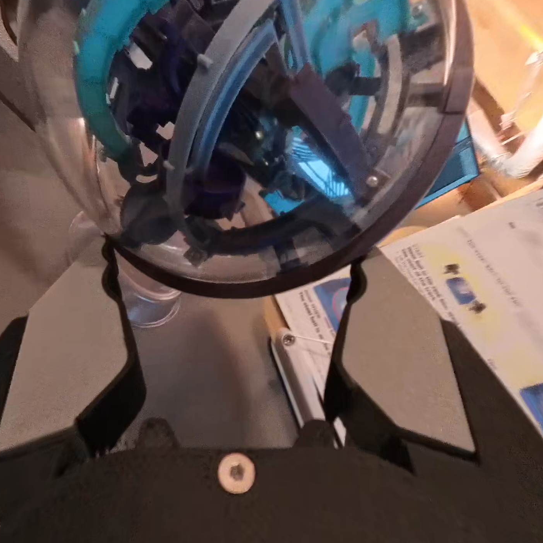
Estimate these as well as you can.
Which one is closer to the lens, the point at [226, 301] or the point at [333, 8], in this image? Answer: The point at [333, 8].
Find the depth of the point at [121, 147]. Answer: 7.6 centimeters.
Depth-wise, the point at [277, 338] or the point at [313, 113]: which comes first? Answer: The point at [313, 113].
Guess how far the point at [213, 444] is from the lens. Answer: 23.9 centimeters.
Estimate the distance from the camera to the maze ball seen at [265, 90]. Answer: 7.1 centimeters.
How far into the scene is the point at [486, 501], counting from the camera? Answer: 5.7 centimeters.
Please give distance of the point at [486, 501] from the point at [333, 8]. Answer: 9.7 centimeters.
